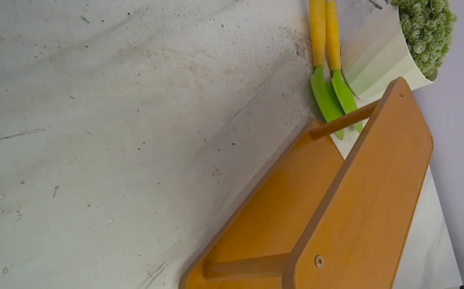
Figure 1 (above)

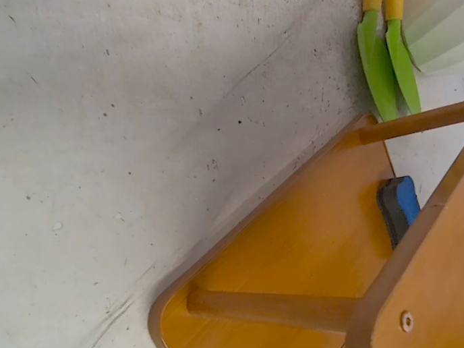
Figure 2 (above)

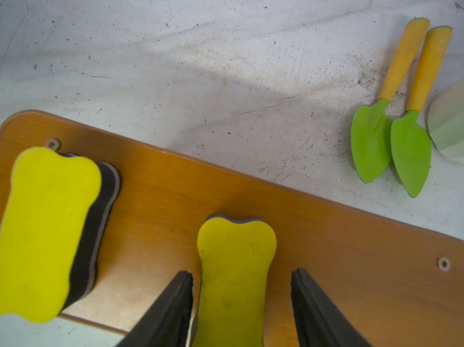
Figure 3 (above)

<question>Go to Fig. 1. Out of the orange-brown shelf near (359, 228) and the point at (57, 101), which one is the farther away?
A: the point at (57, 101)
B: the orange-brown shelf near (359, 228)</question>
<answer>A</answer>
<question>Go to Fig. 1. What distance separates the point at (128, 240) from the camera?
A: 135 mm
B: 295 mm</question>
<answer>B</answer>
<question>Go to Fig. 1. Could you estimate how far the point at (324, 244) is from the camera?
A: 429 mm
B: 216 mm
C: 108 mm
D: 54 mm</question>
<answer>B</answer>
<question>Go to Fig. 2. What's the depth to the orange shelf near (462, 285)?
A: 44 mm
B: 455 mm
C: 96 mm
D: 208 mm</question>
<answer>D</answer>
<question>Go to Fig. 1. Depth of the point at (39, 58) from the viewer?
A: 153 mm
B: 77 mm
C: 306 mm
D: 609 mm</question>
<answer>C</answer>
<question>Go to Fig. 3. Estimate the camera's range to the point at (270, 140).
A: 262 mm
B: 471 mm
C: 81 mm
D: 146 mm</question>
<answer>A</answer>
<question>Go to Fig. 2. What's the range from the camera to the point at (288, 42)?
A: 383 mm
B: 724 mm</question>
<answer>A</answer>
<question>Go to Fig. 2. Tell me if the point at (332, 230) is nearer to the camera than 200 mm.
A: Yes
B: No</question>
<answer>B</answer>
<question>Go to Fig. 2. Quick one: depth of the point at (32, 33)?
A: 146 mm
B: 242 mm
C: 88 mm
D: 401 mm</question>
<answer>B</answer>
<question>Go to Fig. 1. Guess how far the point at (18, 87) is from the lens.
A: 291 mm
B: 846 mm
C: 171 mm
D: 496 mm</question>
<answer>A</answer>
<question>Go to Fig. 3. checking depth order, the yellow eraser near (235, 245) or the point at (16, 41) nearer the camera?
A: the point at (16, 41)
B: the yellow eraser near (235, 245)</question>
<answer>B</answer>
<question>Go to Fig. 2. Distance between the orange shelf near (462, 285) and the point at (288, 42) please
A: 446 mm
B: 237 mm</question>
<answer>B</answer>
